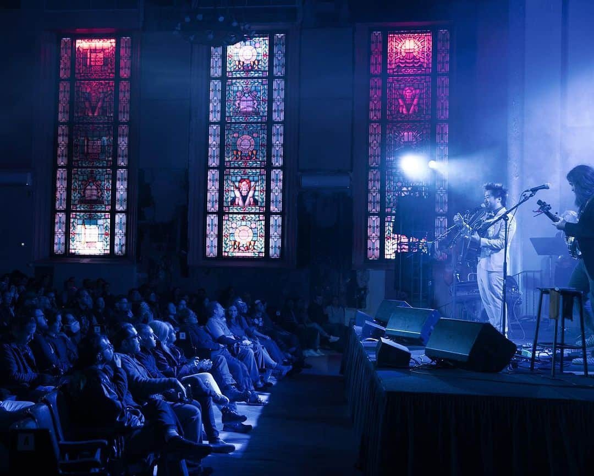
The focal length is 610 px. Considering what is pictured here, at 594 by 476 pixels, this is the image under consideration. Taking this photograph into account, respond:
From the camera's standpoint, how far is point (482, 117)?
988cm

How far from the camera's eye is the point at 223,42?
28.4 ft

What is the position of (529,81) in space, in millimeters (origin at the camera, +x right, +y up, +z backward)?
(3565, 2395, -9266)

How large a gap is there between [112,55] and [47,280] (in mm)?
4147

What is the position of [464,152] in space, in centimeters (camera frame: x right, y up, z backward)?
(278, 142, -1005)

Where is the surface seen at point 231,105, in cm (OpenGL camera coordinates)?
(-116, 235, -1076)

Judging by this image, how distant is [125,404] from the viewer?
3.90 m

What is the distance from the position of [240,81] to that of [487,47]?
13.8 feet

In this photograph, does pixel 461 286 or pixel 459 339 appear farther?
pixel 461 286

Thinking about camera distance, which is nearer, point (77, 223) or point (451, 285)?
point (451, 285)

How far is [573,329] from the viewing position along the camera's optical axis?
5926 millimetres

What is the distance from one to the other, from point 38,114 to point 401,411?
9.73 meters

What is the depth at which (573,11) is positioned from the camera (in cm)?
916

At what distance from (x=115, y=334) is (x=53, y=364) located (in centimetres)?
97

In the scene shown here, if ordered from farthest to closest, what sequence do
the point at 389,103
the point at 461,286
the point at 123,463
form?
the point at 389,103
the point at 461,286
the point at 123,463

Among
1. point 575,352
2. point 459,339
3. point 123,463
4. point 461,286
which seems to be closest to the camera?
point 123,463

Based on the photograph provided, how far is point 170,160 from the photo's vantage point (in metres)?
10.6

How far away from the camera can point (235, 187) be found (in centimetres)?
1071

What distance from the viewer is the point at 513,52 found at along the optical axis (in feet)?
31.4

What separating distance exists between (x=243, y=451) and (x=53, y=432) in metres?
1.98

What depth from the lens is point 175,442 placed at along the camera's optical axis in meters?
3.50

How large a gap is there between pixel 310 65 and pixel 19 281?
5.89 m

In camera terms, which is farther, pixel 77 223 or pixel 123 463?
pixel 77 223
